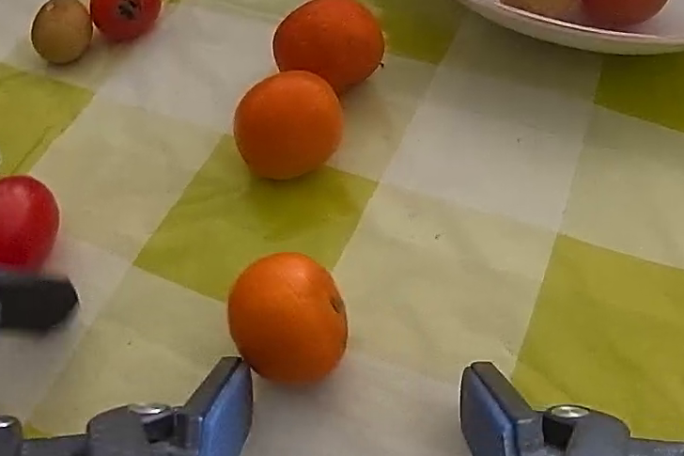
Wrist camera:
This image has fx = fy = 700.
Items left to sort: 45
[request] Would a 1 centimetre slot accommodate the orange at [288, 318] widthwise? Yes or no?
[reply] No.
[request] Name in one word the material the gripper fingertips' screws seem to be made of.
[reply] Metal
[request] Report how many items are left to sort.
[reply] 45 items
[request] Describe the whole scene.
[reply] Several round orange and red fruits or vegetables, along with a small brownish one, lie on a green and white checked cloth. Part of a white dish holding more produce shows at the top right. Two gripper fingers reach in from the bottom edge.
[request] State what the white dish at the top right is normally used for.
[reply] It is normally used for holding or serving food.
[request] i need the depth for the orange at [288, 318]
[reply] 14.9 centimetres.
